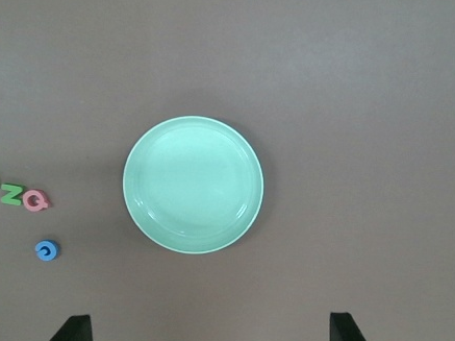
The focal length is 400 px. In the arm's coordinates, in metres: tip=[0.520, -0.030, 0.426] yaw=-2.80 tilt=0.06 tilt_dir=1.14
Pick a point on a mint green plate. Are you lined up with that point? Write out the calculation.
Mint green plate: at (192, 183)
Where the gripper would land: (240, 167)
Error right in the image ≈ -0.070 m
Error up in the image ≈ -0.022 m
Image right, in the arm's axes = (cos(yaw), sin(yaw)) = (cos(-2.80), sin(-2.80)) = (-0.942, -0.335)
Image up, in the arm's axes = (-sin(yaw), cos(yaw)) = (0.335, -0.942)
Move = error right × image right + error up × image up = -0.070 × (-0.942, -0.335) + (-0.022) × (0.335, -0.942) = (0.059, 0.044) m
Target = tip + move = (0.520, -0.030) + (0.059, 0.044) = (0.579, 0.014) m
Distance to move = √(0.059² + 0.044²) = 0.074 m
Lined up (within 0.02 m)? 0.074 ≥ 0.02, so no
